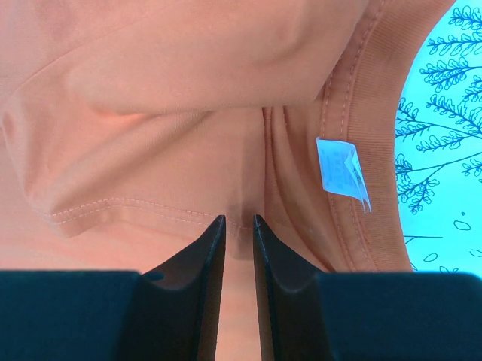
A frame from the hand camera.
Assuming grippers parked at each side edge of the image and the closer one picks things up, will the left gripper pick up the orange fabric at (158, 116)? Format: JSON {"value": "yes"}
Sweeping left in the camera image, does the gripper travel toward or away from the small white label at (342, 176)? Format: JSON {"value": "away from"}
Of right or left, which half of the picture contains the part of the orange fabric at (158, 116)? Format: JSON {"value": "left"}
